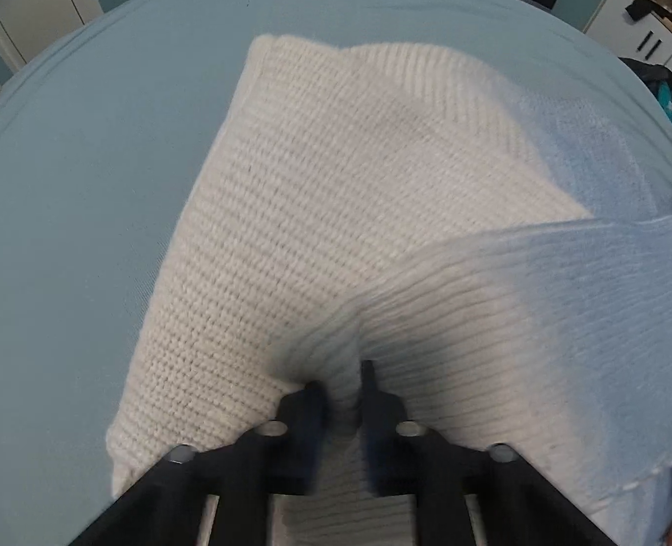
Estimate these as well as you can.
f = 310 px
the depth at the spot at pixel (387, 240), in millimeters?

139 mm

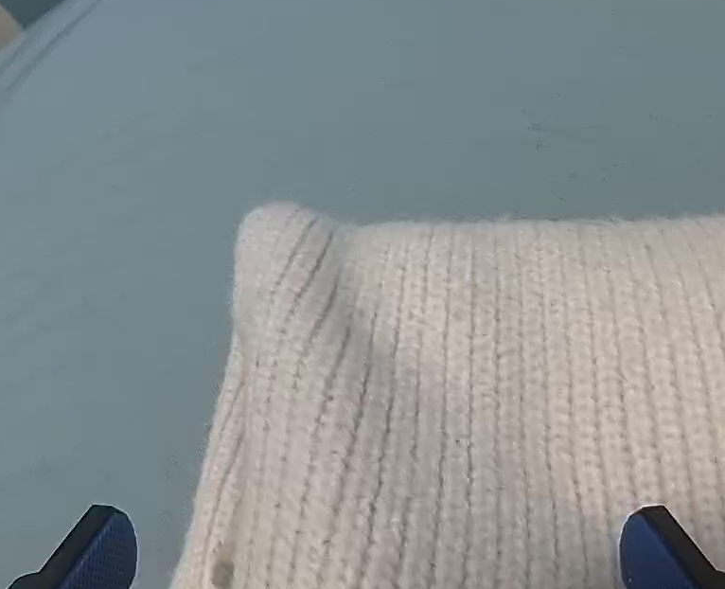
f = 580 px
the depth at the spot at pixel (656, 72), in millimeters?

273 mm

